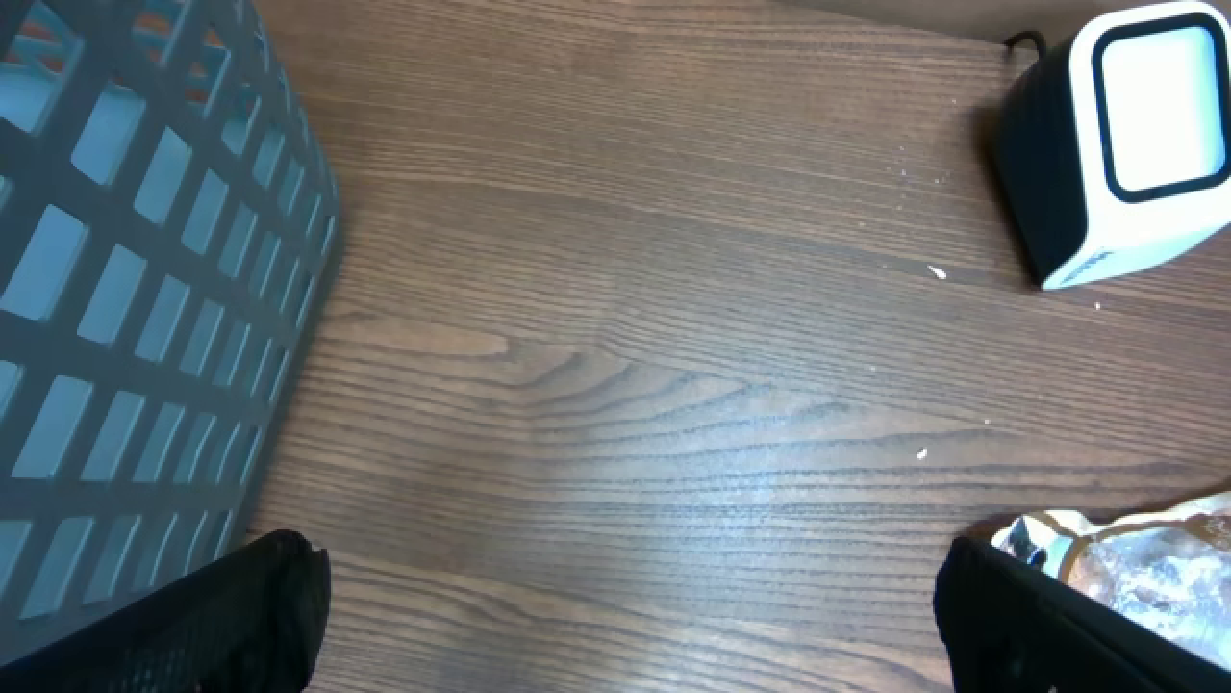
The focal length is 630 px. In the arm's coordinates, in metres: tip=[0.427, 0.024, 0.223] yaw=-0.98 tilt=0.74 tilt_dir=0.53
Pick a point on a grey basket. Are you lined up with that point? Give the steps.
Grey basket: at (174, 241)
Where the gripper would land, going straight down: (589, 541)
Error right in the picture ≈ -0.130 m
Error up in the picture ≈ 0.087 m
Picture right, in the arm's axes = (cos(yaw), sin(yaw)) = (cos(-0.98), sin(-0.98)) = (0.557, -0.830)
Picture up, in the arm's axes = (-sin(yaw), cos(yaw)) = (0.830, 0.557)
Move = error right × picture right + error up × picture up = -0.130 × (0.557, -0.830) + 0.087 × (0.830, 0.557) = (0.000, 0.156) m
New position = tip + move = (0.427, 0.024) + (0.000, 0.156) = (0.427, 0.180) m
Length of the move = √(0.000² + 0.156²) = 0.156 m
Lined up (within 0.02 m)? 0.156 ≥ 0.02, so no
